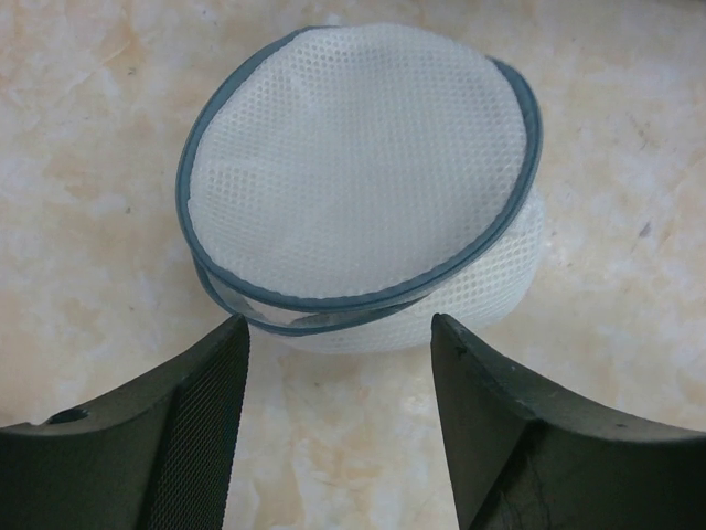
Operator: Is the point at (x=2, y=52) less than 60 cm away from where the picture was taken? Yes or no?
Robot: yes
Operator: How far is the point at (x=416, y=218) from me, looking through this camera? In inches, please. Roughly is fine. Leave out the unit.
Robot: 8
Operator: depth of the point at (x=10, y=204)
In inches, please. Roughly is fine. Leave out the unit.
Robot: 12
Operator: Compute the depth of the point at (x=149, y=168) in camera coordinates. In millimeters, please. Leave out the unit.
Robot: 311
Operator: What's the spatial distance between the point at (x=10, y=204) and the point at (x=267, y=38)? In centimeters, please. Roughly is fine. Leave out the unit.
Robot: 21
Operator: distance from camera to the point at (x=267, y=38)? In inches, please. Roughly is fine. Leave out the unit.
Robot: 13
